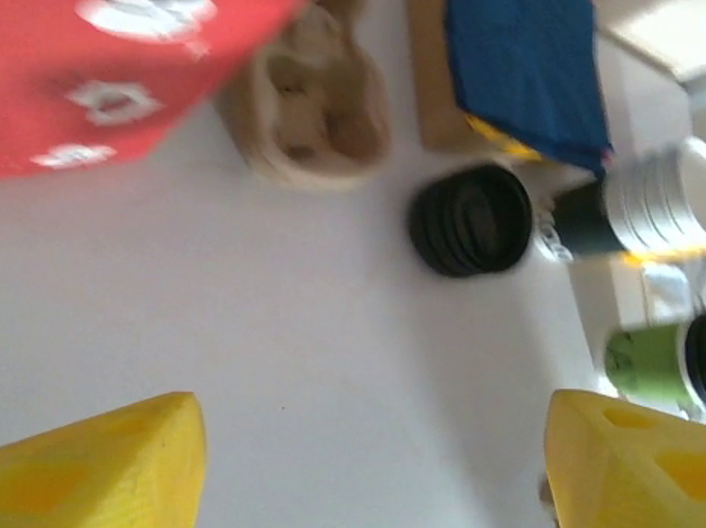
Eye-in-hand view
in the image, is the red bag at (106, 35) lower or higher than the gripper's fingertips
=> higher
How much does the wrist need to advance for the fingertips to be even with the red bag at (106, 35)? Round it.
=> approx. 0.13 m
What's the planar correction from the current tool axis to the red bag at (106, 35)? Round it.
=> 0.09 m to the left / 0.04 m up
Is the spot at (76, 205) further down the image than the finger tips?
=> no
